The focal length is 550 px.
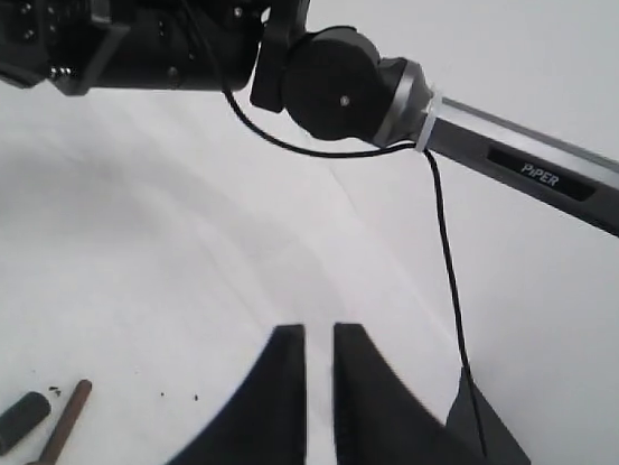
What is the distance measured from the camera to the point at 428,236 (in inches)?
32.33

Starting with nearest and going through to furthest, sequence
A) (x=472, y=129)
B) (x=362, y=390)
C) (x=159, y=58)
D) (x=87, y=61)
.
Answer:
(x=362, y=390)
(x=87, y=61)
(x=159, y=58)
(x=472, y=129)

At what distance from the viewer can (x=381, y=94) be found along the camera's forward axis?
0.964 feet

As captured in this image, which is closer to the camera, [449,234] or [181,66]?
[181,66]

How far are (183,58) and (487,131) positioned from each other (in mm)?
170

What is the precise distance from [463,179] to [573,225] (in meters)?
0.152

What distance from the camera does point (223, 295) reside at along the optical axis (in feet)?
1.684

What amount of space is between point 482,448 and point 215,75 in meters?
0.617

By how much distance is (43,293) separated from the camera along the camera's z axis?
0.379 metres

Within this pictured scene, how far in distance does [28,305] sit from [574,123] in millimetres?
646

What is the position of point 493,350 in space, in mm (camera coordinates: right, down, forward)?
(267, 171, 814)

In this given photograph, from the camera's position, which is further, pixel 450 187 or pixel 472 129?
pixel 450 187

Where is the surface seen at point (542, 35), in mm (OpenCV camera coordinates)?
(294, -249, 695)

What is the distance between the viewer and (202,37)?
28.2 centimetres

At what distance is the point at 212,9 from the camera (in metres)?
0.280

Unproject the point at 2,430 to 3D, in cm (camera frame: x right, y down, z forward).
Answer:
(-16.3, 10.5, 30.1)

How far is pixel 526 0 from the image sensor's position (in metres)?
0.693

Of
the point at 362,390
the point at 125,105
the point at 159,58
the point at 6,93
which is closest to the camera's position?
the point at 362,390

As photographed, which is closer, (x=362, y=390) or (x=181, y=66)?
(x=362, y=390)

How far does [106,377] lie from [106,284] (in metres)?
0.074

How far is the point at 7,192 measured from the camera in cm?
40.3

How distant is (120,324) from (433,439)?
1.225ft

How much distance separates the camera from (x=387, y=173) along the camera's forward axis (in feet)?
2.711
